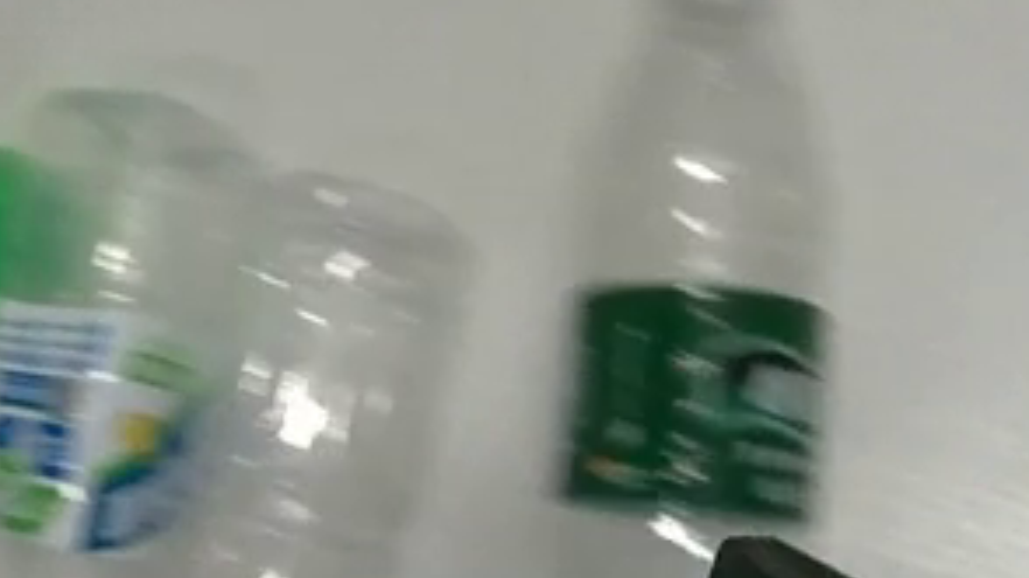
### In a horizontally flipped print of this photo, which half, left or right, should you tell a friend to check for the dark green label seen at (701, 380)?
Left.

### Sorting detections by x ascending, would the dark green label seen at (701, 380) come after or before an object sitting exactly at the image centre?
After.

